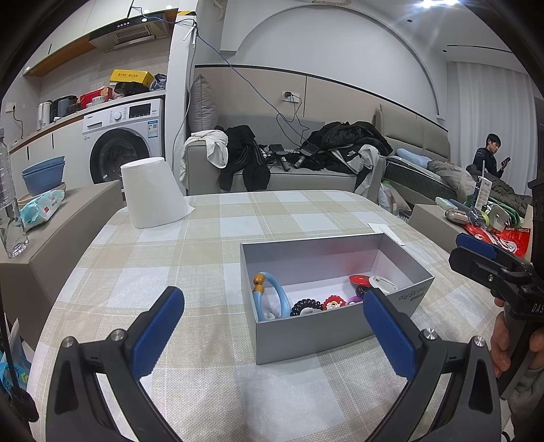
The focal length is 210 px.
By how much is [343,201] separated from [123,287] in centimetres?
52.1

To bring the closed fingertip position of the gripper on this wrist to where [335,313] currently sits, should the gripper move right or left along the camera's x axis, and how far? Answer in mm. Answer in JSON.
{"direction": "right", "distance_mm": 45}

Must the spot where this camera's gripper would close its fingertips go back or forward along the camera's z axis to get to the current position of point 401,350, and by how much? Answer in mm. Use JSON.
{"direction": "back", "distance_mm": 70}

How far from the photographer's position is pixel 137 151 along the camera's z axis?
98.6 centimetres

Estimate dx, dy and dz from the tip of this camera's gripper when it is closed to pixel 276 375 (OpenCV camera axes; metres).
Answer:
(0.004, 0.083, 0.011)

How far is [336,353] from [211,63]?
6.585 ft

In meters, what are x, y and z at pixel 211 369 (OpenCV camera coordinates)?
(-0.051, 0.115, 0.141)

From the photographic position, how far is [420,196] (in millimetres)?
1549

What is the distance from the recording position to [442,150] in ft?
7.16

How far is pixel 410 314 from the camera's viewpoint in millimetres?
185

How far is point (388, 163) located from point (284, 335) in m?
2.27

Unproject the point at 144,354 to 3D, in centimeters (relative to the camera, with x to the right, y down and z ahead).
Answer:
(-4.9, 4.7, 5.8)

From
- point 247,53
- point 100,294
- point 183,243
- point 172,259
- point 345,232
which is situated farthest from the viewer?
point 247,53

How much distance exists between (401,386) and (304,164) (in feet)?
4.32

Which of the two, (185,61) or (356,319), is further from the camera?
(185,61)

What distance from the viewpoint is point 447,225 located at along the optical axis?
340 mm

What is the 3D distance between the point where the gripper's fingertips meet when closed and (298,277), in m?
0.12

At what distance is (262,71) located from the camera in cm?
144.3

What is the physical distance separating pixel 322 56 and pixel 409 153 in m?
1.34

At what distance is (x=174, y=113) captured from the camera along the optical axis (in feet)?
3.38

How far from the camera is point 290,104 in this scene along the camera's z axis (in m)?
1.63

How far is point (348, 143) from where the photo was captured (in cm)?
133.4

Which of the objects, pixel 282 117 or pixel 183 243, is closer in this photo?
pixel 183 243

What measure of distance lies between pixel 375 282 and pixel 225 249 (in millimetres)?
210

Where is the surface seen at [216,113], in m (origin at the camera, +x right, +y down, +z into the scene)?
(-0.390, -0.820, 1.254)

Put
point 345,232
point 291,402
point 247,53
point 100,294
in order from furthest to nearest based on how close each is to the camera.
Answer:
1. point 247,53
2. point 345,232
3. point 100,294
4. point 291,402

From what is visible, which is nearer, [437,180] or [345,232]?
[345,232]
